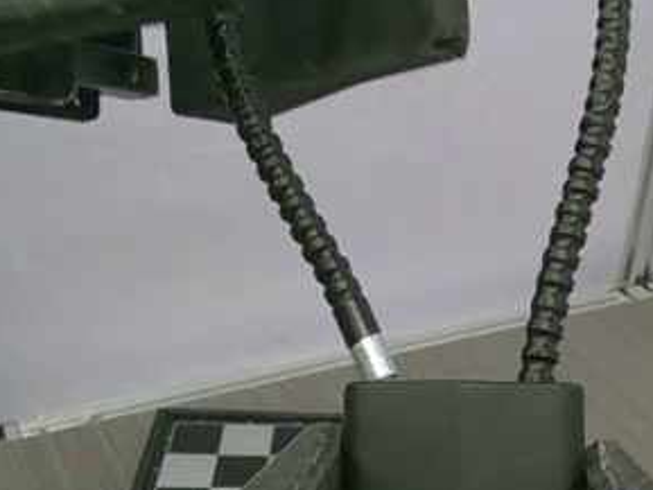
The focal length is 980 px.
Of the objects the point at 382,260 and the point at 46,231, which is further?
the point at 382,260

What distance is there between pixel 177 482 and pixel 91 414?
0.635 feet

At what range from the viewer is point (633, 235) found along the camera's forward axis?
100.6 centimetres

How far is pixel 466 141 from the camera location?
2.897 ft

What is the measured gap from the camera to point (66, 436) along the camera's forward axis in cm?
74.2

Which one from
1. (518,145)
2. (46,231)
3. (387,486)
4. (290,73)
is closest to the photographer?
(387,486)

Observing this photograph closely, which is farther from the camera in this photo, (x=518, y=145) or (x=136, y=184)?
(x=518, y=145)

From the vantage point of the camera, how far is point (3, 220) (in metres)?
0.759

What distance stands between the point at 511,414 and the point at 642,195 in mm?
913

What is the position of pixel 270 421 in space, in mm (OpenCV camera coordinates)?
(-40, 131, 729)

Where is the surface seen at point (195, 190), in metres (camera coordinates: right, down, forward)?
(-0.099, -0.041, 0.806)

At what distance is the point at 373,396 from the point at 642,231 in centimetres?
92.5

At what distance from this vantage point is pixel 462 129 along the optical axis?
2.877ft

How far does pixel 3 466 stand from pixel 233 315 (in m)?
0.232

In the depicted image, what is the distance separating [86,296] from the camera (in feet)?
2.660

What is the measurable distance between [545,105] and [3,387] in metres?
0.524

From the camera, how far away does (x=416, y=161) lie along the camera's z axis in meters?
0.874

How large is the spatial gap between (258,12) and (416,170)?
681mm

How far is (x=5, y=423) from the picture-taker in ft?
2.631

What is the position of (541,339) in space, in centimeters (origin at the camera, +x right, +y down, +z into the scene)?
(3.1, 1.4, 13.8)

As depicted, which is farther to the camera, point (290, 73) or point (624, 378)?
point (624, 378)

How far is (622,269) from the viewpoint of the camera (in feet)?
3.359

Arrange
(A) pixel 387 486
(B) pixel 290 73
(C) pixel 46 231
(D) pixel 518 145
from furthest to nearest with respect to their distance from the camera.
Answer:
(D) pixel 518 145 > (C) pixel 46 231 > (B) pixel 290 73 > (A) pixel 387 486
